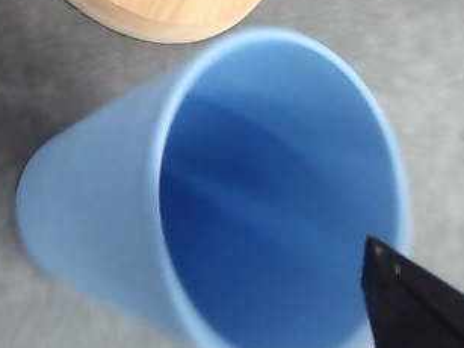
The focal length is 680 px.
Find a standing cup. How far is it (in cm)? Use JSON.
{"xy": [247, 205], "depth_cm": 23.1}
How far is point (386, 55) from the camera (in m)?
0.367
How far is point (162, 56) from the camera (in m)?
0.289
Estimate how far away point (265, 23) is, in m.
0.324
